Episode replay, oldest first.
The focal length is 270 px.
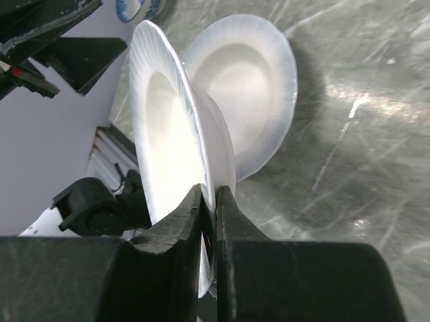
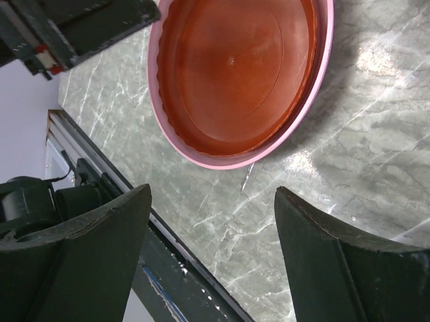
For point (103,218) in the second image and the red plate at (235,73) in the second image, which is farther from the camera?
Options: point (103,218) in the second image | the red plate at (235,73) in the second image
the red plate at (235,73) in the second image

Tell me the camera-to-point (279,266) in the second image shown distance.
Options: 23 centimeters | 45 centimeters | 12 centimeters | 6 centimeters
23 centimeters

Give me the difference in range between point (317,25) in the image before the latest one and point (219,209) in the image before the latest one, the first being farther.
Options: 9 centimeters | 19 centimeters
19 centimeters

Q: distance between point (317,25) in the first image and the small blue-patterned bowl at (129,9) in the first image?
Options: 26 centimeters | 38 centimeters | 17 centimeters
38 centimeters

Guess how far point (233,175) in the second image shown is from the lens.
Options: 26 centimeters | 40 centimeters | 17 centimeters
26 centimeters

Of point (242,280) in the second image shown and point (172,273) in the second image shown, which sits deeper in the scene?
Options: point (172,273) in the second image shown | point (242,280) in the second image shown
point (172,273) in the second image shown

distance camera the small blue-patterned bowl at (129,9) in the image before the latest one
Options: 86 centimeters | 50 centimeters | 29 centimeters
50 centimeters

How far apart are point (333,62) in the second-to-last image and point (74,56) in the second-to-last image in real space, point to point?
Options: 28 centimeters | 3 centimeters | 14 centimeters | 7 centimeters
28 centimeters

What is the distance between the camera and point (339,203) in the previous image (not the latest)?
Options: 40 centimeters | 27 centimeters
27 centimeters

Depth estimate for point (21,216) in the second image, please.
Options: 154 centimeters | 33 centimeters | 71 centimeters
33 centimeters

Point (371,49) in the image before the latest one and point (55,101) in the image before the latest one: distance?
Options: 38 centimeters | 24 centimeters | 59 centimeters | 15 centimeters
59 centimeters

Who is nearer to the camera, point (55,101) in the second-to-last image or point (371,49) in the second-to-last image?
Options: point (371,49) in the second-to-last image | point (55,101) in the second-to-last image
point (371,49) in the second-to-last image

